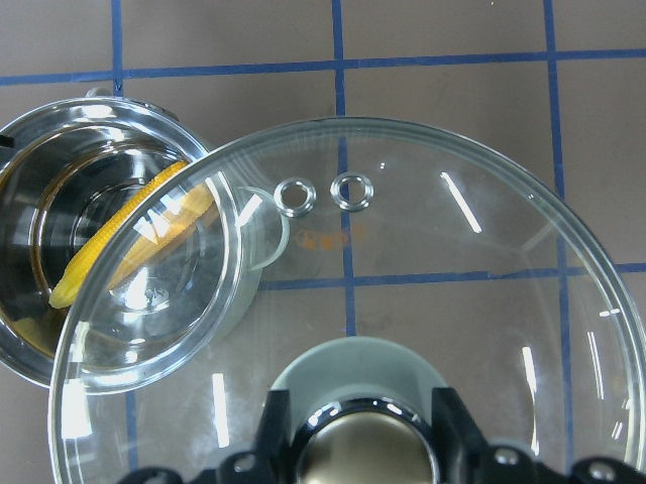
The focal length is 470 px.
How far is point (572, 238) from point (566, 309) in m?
0.300

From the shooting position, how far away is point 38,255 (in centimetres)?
44.1

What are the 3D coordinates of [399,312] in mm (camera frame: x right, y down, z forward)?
(75, 78, 497)

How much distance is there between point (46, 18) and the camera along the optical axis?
1.666 feet

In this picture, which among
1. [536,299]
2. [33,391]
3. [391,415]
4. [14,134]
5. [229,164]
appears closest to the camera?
[391,415]

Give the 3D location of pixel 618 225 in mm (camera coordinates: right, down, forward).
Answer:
(318, -15, 512)

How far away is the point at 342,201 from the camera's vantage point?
0.767 ft

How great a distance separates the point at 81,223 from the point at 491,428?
44.8 cm

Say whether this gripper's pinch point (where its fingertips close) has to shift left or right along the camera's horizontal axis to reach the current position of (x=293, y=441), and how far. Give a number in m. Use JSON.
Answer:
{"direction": "left", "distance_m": 0.021}

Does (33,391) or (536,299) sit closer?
(536,299)

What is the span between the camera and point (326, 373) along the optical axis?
151 mm

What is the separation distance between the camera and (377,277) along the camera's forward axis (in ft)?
1.668

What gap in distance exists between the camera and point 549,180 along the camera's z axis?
51.3 centimetres

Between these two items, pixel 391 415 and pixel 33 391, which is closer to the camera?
pixel 391 415

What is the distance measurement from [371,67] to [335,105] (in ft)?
0.191

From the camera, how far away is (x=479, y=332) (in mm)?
481

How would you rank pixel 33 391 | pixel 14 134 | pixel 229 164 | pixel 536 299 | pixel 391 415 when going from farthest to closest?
pixel 33 391
pixel 536 299
pixel 14 134
pixel 229 164
pixel 391 415

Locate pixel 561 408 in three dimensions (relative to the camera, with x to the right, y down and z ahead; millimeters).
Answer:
(220, 161, 440)

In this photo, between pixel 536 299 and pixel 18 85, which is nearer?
pixel 536 299

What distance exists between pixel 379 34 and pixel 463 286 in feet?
0.949

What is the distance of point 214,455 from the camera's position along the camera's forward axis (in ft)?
0.804

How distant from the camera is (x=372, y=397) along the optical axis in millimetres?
137

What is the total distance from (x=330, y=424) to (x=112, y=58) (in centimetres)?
51.1

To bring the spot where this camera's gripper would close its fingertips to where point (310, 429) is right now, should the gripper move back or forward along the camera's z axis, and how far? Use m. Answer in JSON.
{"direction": "back", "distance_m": 0.027}

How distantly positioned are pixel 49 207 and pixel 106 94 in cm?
14.5

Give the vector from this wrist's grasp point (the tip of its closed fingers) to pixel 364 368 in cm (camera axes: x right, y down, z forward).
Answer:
(0.1, -1.8, -1.0)

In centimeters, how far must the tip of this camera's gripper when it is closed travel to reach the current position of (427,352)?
35.9
